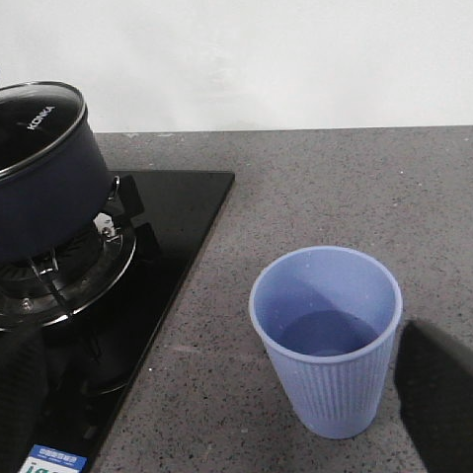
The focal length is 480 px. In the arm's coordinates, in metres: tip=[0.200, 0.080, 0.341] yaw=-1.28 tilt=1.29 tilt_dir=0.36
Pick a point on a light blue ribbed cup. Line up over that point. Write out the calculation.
Light blue ribbed cup: pixel (333, 389)
Going straight down, the gripper lands: below the picture
Gap right in the picture ≈ 0.023 m
Gap up in the picture ≈ 0.079 m
Picture right, in the arm's axes = (cos(yaw), sin(yaw)) = (cos(-1.28), sin(-1.28)) = (0.287, -0.958)
Picture up, in the arm's axes = (-sin(yaw), cos(yaw)) = (0.958, 0.287)
Move = gap right × picture right + gap up × picture up = 0.023 × (0.287, -0.958) + 0.079 × (0.958, 0.287) = (0.082, 0.001) m
Goal = tip + move = (0.200, 0.080) + (0.082, 0.001) = (0.282, 0.081) m
Length of the move = √(0.082² + 0.001²) = 0.082 m
Lined up before moving (within 0.02 m)? 0.082 ≥ 0.02, so no
